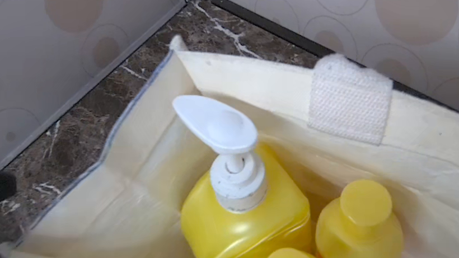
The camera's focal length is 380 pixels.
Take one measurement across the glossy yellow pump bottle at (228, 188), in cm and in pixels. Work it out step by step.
True size ~ 8.3 cm
Opposite edges: (180, 223), (274, 155)
Apparent size = sqrt((274 - 180)**2 + (223 - 155)**2) = 116 px
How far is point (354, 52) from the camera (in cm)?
58.9
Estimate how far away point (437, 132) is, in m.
0.169
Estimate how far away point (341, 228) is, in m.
0.232
